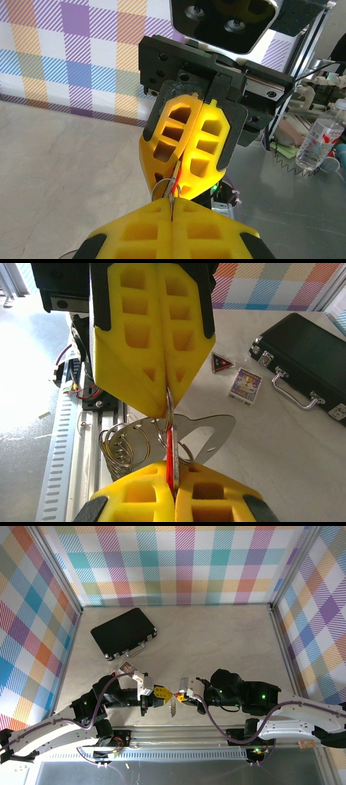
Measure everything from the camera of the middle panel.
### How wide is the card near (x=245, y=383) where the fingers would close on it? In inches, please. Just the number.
2.3

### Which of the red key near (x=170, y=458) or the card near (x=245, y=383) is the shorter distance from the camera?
red key

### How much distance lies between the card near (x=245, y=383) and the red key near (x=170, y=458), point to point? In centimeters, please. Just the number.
44.9

